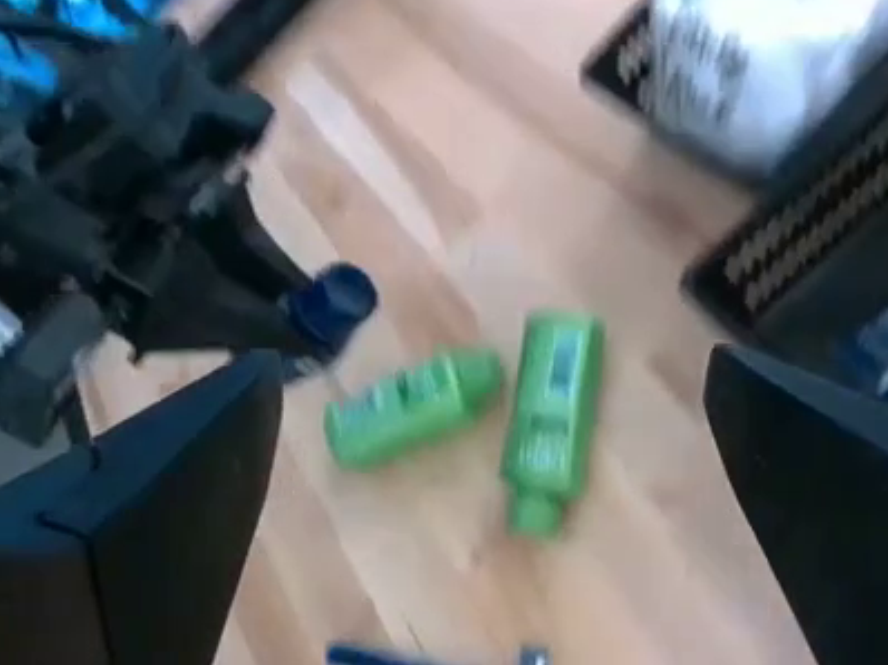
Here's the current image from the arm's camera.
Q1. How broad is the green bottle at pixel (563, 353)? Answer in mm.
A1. roughly 36 millimetres

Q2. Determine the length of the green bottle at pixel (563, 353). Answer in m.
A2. Probably 0.098 metres.

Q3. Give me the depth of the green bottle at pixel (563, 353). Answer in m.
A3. It's 0.329 metres away.

